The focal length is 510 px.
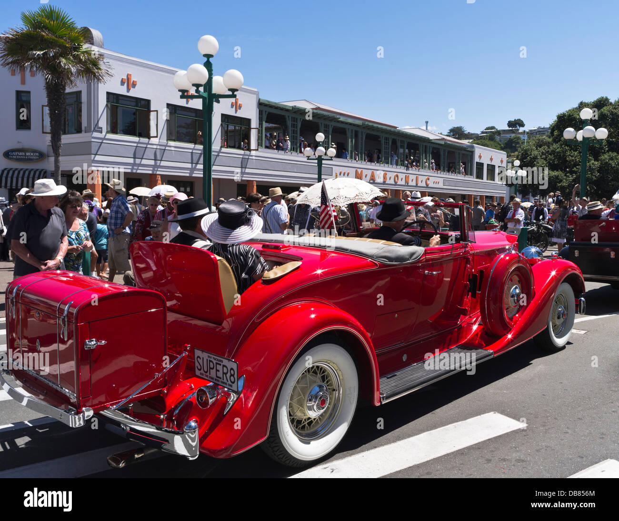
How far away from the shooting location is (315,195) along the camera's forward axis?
27.3ft

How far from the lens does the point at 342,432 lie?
339 centimetres

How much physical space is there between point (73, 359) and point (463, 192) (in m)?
46.2

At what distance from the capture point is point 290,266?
3.32 m

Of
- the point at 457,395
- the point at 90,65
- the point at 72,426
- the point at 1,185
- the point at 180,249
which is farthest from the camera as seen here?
the point at 1,185

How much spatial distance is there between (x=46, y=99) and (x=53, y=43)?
12.1 ft

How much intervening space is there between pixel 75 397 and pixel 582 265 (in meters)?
7.82

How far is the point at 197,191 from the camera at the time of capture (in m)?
25.8

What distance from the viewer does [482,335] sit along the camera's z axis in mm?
4863

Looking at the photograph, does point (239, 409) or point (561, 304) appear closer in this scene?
point (239, 409)

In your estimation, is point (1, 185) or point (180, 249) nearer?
point (180, 249)

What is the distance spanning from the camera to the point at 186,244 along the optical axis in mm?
3898

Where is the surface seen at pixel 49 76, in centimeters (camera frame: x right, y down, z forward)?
(-881, -621, 1722)

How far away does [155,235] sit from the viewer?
8164 millimetres

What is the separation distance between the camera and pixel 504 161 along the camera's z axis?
175 ft

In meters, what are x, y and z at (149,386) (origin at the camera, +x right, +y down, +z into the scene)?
(-0.88, 0.70, 2.81)

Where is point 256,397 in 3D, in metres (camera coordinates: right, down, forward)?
(-0.29, 0.75, 2.80)

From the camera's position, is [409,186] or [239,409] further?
[409,186]

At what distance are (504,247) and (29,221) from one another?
4.95m

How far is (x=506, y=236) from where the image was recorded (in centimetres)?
582

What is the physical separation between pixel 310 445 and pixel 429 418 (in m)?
1.22

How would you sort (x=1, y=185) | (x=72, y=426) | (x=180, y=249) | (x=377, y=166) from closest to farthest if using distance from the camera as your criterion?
(x=72, y=426), (x=180, y=249), (x=1, y=185), (x=377, y=166)

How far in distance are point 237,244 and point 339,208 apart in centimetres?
583
